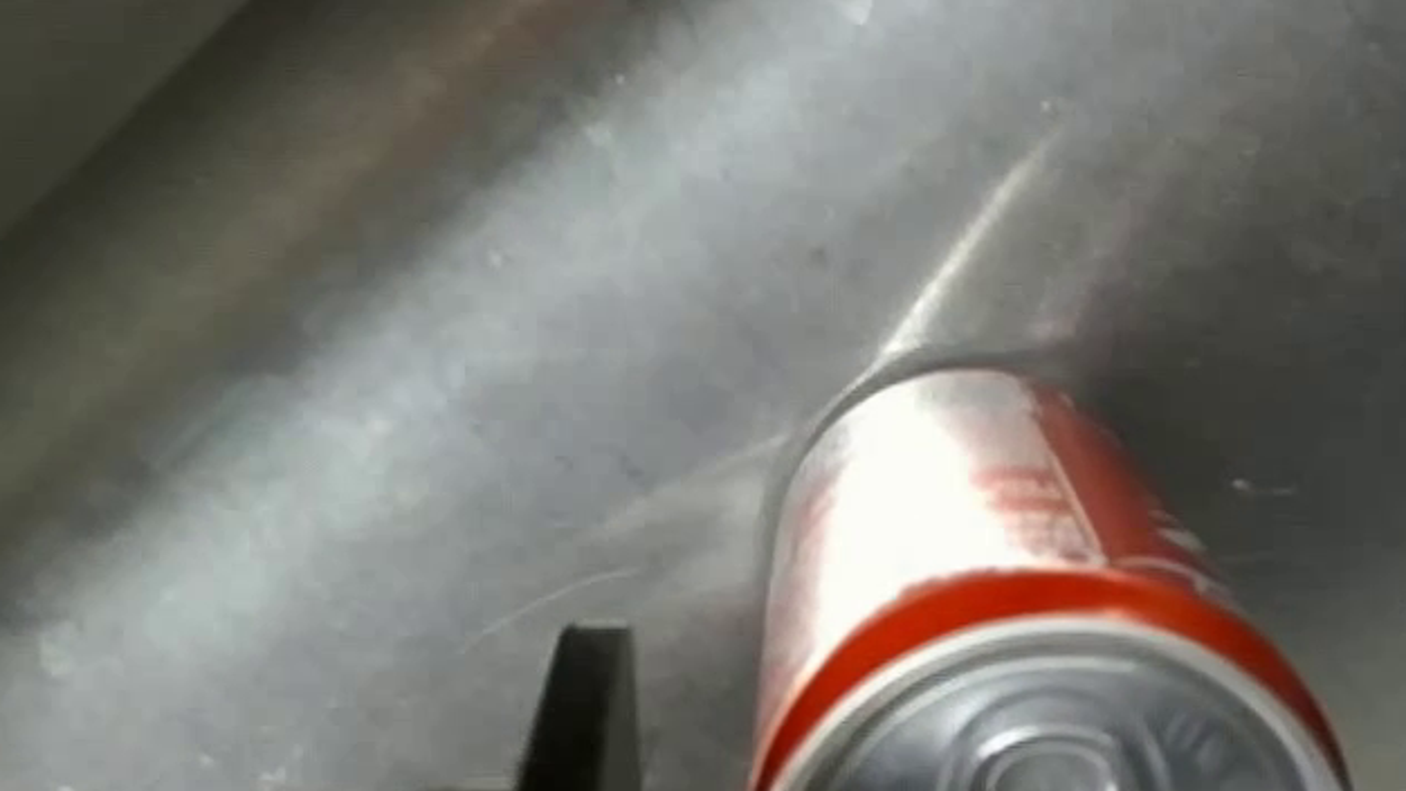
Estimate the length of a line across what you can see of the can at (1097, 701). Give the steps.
Real span ≈ 4.9 cm
Endpoints: (758, 721), (1307, 690)
Span in pixels = √((1307 - 758)² + (721 - 690)²) = 550 px
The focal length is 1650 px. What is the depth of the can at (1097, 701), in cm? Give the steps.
Depth = focal length × real span / span in pixels = 1650 × 4.9 / 550 = 14.7 cm
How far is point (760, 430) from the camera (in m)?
0.234
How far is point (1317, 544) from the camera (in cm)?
23.5
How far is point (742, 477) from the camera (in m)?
0.235
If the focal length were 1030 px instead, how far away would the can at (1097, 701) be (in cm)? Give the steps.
Depth = focal length × real span / span in pixels = 1030 × 4.9 / 550 = 9.2 cm
